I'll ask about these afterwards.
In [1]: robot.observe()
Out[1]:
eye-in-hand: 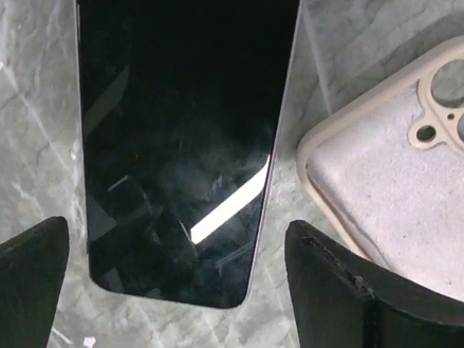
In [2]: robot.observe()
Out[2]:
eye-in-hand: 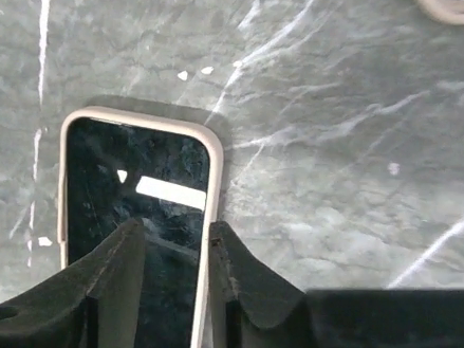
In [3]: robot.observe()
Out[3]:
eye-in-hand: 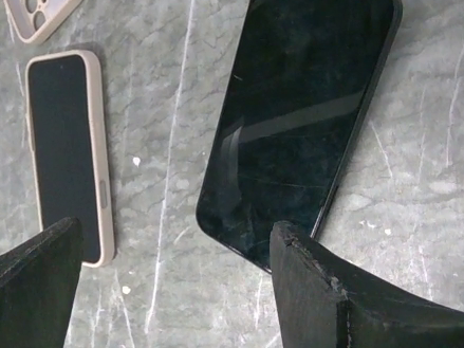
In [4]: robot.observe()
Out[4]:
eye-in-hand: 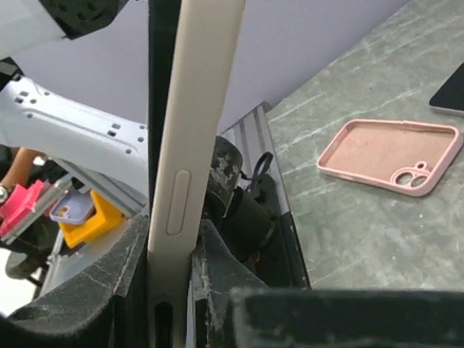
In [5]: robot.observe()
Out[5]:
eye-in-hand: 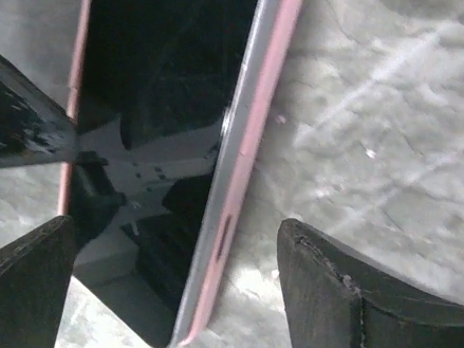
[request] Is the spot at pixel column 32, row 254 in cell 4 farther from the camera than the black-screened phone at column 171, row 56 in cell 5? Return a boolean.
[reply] True
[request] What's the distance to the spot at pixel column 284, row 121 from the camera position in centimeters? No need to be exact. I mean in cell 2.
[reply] Around 19 cm
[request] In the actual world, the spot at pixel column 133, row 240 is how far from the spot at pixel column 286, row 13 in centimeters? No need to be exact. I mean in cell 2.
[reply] Around 11 cm
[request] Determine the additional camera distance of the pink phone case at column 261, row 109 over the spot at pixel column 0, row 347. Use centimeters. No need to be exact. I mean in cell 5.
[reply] Around 5 cm
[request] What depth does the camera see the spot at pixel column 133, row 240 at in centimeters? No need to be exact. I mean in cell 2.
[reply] Around 13 cm
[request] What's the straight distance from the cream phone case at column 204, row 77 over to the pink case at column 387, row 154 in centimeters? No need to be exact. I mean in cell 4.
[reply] Around 42 cm
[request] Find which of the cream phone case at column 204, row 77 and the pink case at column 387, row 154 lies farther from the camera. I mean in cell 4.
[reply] The pink case
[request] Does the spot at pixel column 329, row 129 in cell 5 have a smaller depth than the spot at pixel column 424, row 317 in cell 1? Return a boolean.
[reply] False
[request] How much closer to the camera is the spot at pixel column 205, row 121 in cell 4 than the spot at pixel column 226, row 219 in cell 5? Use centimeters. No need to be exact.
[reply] 5 cm
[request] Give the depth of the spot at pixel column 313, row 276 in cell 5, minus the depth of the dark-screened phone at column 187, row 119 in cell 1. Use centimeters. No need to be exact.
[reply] -5 cm
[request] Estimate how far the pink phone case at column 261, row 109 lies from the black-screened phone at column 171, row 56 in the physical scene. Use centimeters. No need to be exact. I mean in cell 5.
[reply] Around 3 cm
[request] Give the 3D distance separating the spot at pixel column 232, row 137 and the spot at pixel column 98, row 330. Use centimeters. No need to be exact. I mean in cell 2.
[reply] Around 13 cm
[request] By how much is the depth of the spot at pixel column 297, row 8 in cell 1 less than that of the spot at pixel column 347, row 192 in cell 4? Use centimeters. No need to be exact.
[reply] 35 cm
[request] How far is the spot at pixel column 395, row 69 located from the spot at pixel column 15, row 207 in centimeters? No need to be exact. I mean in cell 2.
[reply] Around 20 cm
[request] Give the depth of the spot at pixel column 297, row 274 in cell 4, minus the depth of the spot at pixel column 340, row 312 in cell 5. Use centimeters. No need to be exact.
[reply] 37 cm
